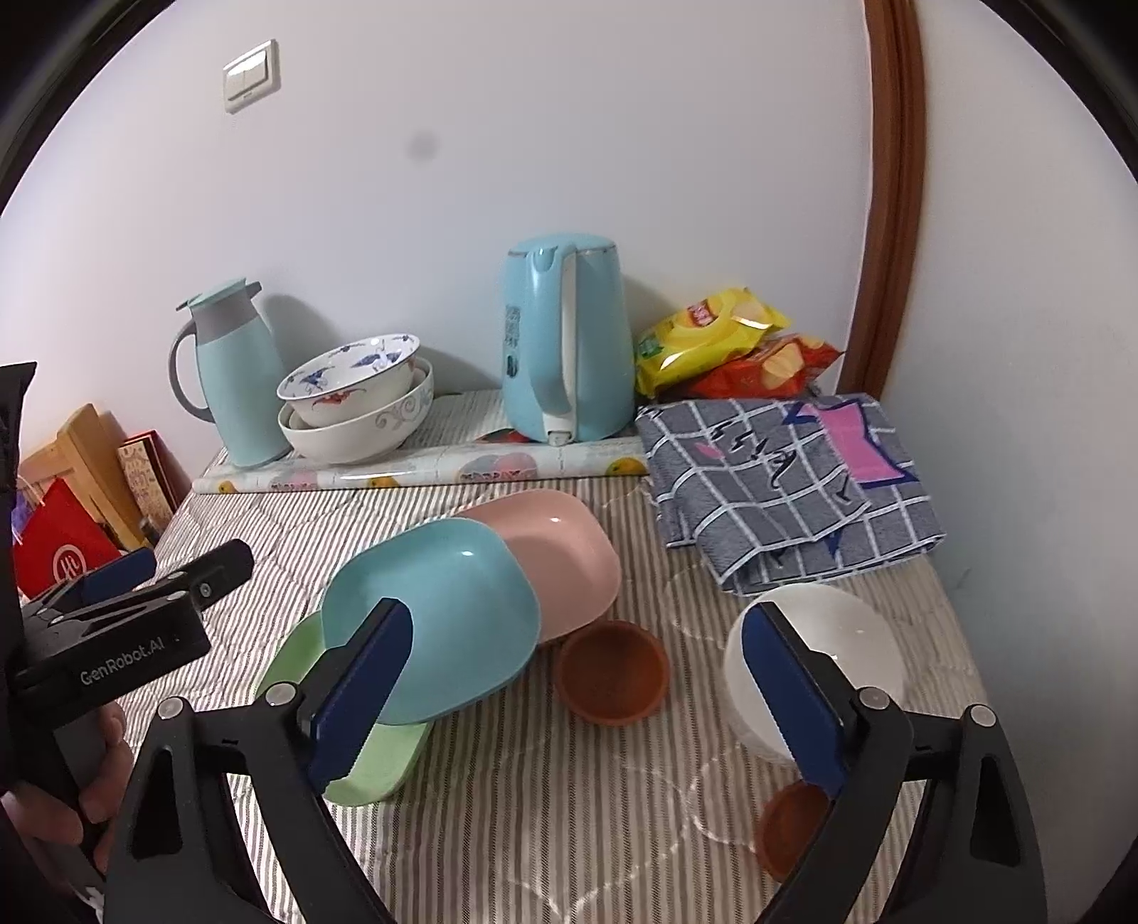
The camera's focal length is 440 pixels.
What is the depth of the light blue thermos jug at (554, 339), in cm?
44.0
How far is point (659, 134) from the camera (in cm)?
37.5
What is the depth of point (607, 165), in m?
0.403
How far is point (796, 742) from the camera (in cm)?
7.4
